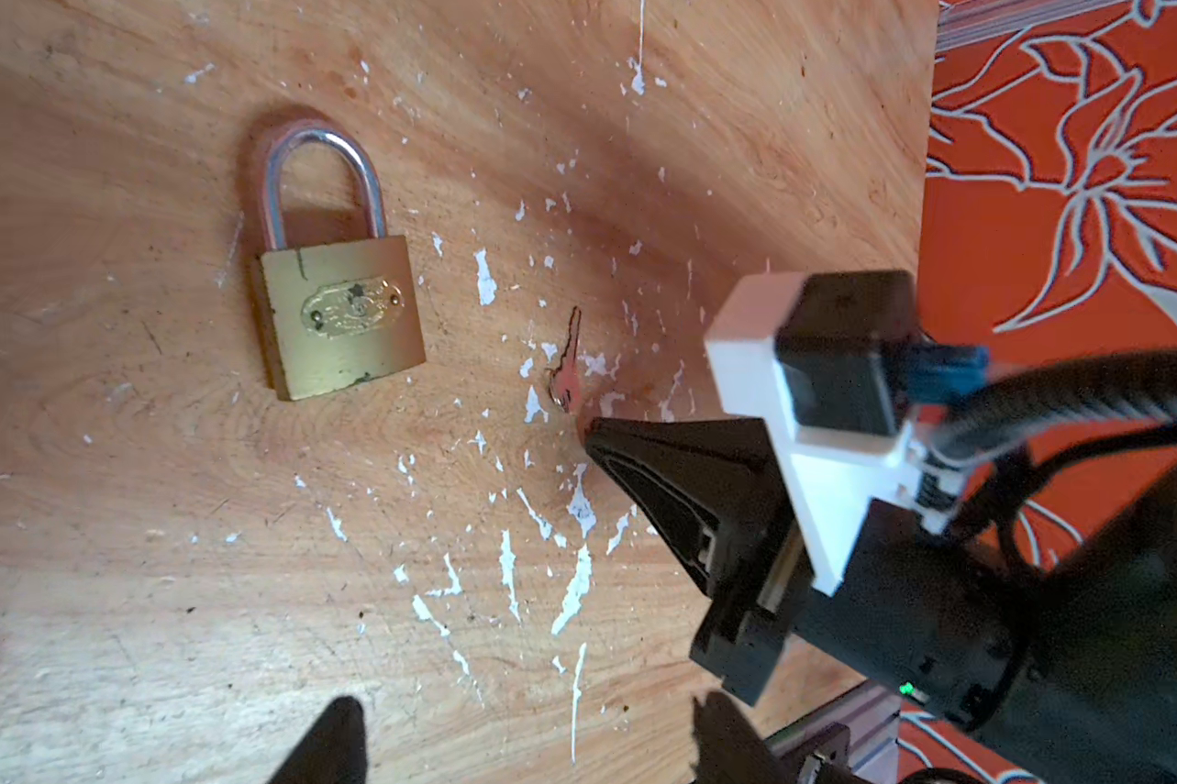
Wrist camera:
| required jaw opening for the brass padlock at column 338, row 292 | 5 centimeters |
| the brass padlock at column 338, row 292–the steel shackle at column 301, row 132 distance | 4 centimeters |
